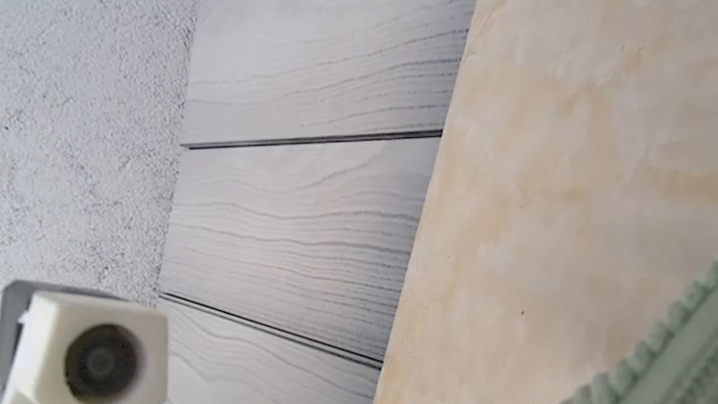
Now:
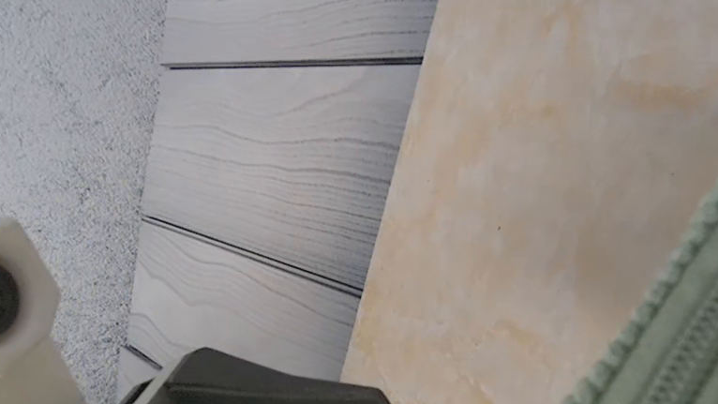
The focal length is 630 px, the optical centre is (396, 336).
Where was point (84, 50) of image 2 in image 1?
[105, 132]
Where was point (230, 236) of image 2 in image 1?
[247, 311]
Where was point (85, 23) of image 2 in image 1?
[107, 107]
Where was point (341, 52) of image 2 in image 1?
[360, 127]
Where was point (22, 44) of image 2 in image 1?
[44, 128]
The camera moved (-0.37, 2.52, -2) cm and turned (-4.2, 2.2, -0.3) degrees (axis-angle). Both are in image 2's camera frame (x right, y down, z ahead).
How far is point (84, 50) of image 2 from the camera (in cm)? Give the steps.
Same point in image 1: (105, 132)
Lens distortion: small, but non-square pixels can throw off triangulation
Estimated depth ≈ 55.7 cm
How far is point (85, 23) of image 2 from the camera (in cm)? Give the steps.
Same point in image 1: (107, 107)
Lens distortion: small, but non-square pixels can throw off triangulation
Estimated depth ≈ 54.9 cm
